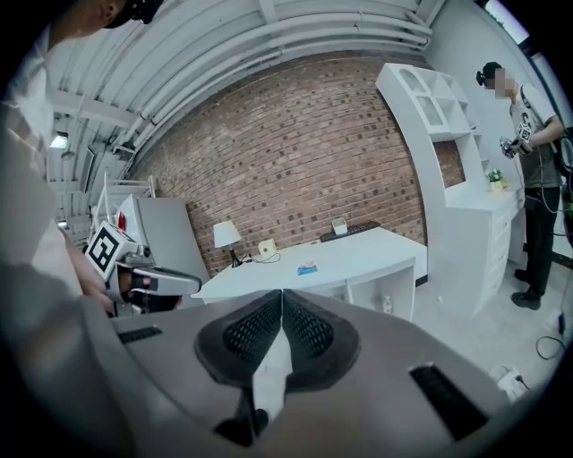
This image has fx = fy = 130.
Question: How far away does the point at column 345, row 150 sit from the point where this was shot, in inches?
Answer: 37.3 inches

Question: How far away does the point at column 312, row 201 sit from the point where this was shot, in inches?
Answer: 41.5 inches

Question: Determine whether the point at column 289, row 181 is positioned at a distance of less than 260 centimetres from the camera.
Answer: yes

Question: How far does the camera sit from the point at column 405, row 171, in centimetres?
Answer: 87.4 centimetres

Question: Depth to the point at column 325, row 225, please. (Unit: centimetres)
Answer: 106.2 centimetres

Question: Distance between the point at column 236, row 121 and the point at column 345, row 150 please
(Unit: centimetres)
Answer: 101.0 centimetres

